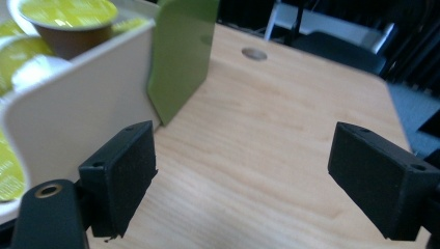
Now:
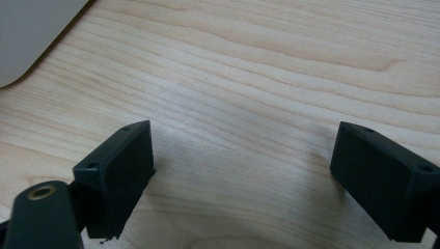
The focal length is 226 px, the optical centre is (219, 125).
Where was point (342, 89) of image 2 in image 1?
[309, 229]
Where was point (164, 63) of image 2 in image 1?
[196, 194]
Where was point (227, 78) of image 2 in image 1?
[237, 211]
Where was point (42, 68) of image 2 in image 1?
hidden
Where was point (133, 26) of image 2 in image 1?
[175, 160]
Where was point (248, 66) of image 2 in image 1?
[251, 204]
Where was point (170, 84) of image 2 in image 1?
[200, 211]
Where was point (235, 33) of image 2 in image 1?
[242, 176]
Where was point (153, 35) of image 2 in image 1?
[188, 170]
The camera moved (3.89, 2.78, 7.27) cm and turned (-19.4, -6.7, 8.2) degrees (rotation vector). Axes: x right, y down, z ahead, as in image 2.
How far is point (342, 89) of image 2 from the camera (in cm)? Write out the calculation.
Match in image 1: (309, 229)
Lens distortion: small
Without the rotation = (309, 229) rotated by (19.4, 6.7, -8.2) degrees = (341, 134)
Parallax in y = 134 − 89 = 45 px
Pixels from centre = 134 − 125 = 9 px
Depth = (focal length × move down − pixels from centre × move ahead) / parallax = (226 × 2.78 − 9 × 7.27) / 45 = (628.28 − 65.43) / 45 = 562.85 / 45 = 12.5 cm
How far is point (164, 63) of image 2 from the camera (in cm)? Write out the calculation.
Match in image 1: (196, 194)
Lens distortion: small
Without the rotation = (196, 194) rotated by (19.4, 6.7, -8.2) degrees = (227, 116)
Parallax in x = 227 − 164 = 63 px
Pixels from centre = 227 − 219 = 8 px
Depth = (focal length × move right − pixels from centre × move ahead) / parallax = (226 × 3.89 − 8 × 7.27) / 63 = (879.14 − 58.16) / 63 = 820.98 / 63 = 13.0 cm
